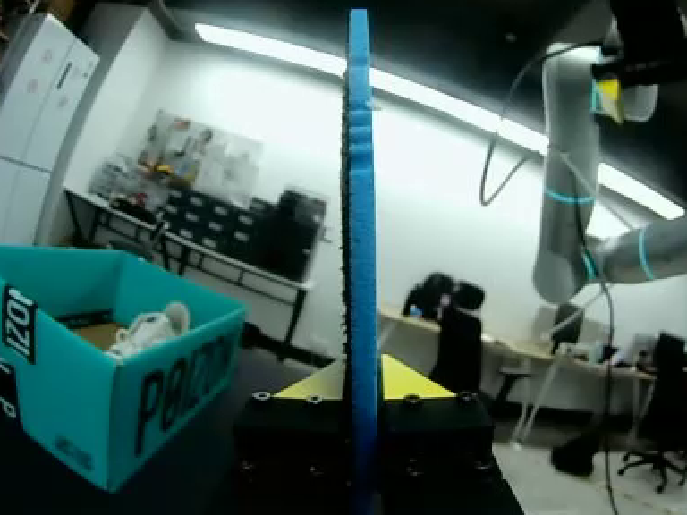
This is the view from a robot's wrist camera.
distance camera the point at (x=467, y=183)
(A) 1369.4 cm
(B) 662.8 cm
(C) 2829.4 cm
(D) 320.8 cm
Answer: (D) 320.8 cm
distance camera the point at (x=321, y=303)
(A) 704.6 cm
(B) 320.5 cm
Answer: (B) 320.5 cm
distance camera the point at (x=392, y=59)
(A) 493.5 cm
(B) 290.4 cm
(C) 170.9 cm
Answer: (B) 290.4 cm
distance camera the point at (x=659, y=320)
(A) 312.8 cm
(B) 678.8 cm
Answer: (A) 312.8 cm
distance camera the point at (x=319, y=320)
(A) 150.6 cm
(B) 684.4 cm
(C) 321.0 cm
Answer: (C) 321.0 cm
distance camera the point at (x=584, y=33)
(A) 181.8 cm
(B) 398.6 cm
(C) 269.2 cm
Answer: (A) 181.8 cm
